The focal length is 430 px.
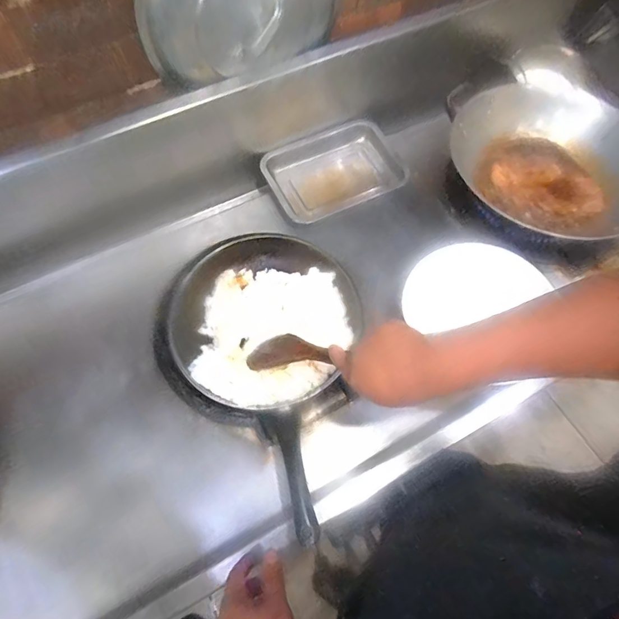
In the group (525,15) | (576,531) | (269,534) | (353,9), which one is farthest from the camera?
(525,15)

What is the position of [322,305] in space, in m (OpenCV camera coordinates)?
(0.021, -0.007, 0.718)

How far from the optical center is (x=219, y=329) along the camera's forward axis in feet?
2.230

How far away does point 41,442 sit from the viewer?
0.630 meters

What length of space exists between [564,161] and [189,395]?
31.13 inches

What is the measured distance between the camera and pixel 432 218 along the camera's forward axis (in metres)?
0.803

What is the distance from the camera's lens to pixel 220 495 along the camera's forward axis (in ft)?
2.004

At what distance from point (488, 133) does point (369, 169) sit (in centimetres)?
23.4

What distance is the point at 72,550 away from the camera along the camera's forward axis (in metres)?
0.588

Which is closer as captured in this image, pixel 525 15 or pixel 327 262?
pixel 327 262

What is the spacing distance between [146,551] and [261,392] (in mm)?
268

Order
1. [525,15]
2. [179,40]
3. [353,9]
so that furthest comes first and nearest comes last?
[525,15], [353,9], [179,40]

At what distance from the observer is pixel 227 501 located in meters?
0.606

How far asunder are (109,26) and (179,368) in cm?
48.4

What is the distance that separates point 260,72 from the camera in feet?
2.373

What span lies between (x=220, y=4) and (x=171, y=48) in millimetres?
95

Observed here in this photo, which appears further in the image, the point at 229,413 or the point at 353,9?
the point at 353,9

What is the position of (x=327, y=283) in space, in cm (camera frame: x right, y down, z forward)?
(3.1, -4.5, 73.1)

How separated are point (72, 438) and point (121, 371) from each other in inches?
4.59

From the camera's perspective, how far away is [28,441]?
0.629 meters

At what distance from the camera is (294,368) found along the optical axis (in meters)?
0.619

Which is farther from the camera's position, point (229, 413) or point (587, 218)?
point (587, 218)

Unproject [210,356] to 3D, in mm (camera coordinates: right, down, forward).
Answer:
(-147, 70, 634)
